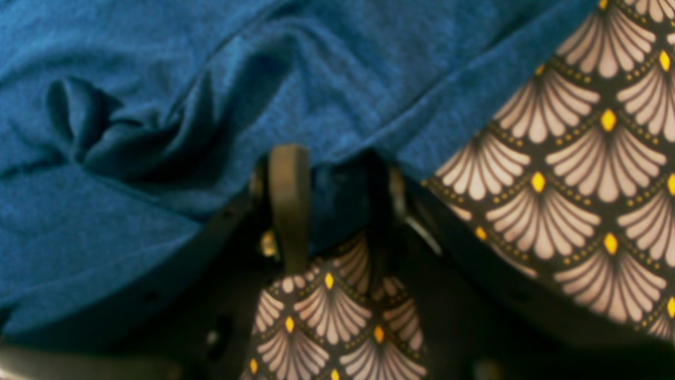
From where this photo was taken, how far away is the surface at 497,114?
10.8 centimeters.

From this vantage point, how far off is the surface at 410,33?
11.0 centimeters.

What is the depth value of the surface at 587,266?
10.1 centimeters.

How far is the surface at 458,52 from me, looking through this camera?
10.4 centimeters.

